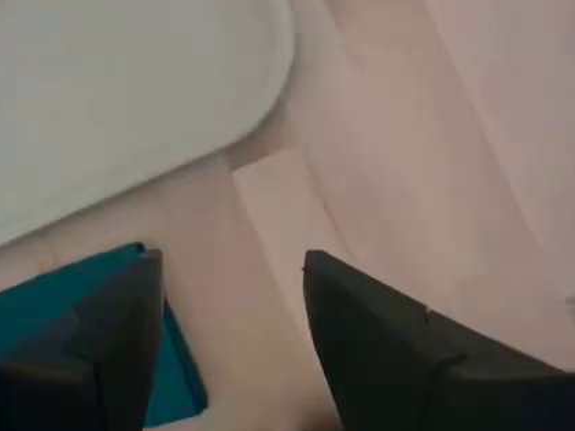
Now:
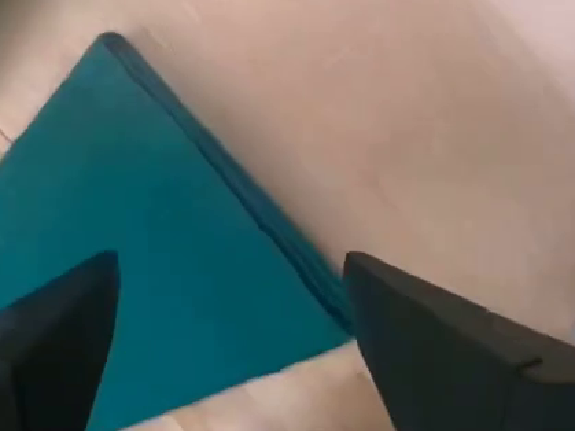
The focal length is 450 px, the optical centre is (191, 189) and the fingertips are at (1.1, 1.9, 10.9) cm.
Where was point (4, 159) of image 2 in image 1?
[50, 273]
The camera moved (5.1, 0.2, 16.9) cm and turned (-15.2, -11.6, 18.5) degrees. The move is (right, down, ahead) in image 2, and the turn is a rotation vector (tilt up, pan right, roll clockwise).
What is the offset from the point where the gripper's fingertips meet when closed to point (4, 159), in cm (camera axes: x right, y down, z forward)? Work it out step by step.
Same point in image 1: (50, 273)
Lens distortion: small
Without the rotation = (50, 273) rotated by (15.2, 11.6, -18.5) degrees = (159, 177)
Parallax in x = 159 - 4 = 155 px
Pixels from centre = 159 - 191 = -32 px
Depth = (focal length * move right - pixels from centre * move ahead) / parallax = (450 * 5.1 - (-32) * 16.9) / 155 = (2295 - (-540.8)) / 155 = 2835.8 / 155 = 18.3 cm
Right of the camera = (x - centre x) * depth / focal length = (4 - 191) * 18.3 / 450 = -7.6 cm
Down from the camera = (y - centre y) * depth / focal length = (159 - 189) * 18.3 / 450 = -1.2 cm
Offset = (right, down, depth) - fingertips = (-7.6, -1.2, 18.3) - (1.1, 1.9, 10.9) = (-8.7, -3.1, 7.4) cm
Would the fingertips close on that exact spot? no
